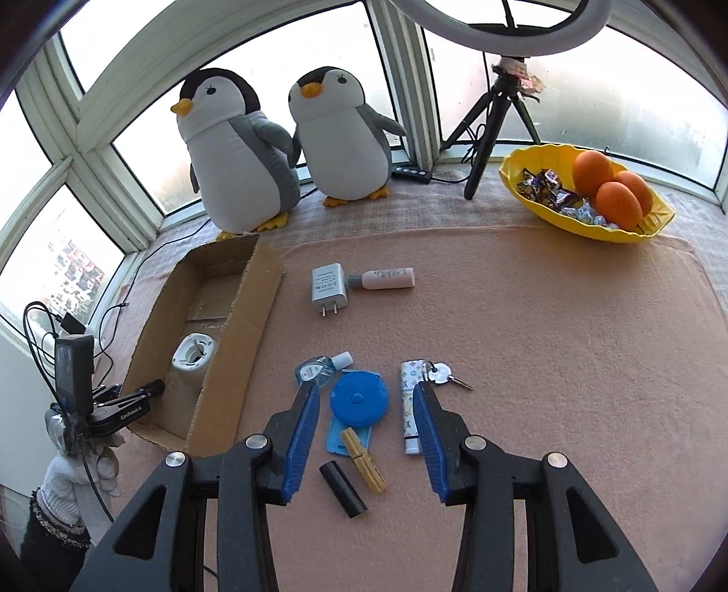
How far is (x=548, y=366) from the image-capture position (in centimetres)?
21.5

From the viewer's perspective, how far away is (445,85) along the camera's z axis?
0.316 m

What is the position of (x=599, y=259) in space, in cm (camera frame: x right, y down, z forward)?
(28.9, -7.1, 25.2)

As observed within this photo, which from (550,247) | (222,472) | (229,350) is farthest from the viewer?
(550,247)

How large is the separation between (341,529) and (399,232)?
0.331 meters

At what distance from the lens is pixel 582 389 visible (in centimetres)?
19.3

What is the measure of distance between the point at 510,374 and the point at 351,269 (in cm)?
21.0

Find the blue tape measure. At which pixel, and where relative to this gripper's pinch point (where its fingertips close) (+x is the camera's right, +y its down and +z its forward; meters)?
(359,401), offset (-0.006, 0.033, 0.098)

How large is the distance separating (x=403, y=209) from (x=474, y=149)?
0.145m

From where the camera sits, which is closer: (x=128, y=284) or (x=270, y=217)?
(x=270, y=217)

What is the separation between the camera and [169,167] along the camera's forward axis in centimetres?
46.4

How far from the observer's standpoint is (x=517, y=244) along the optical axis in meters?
0.293

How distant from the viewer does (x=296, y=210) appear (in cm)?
44.1

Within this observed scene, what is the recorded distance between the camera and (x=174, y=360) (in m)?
0.247

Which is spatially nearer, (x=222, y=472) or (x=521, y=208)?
(x=222, y=472)

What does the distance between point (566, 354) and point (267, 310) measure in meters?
0.323

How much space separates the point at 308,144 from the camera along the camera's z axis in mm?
335

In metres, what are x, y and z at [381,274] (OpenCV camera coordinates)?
(0.017, -0.045, 0.291)
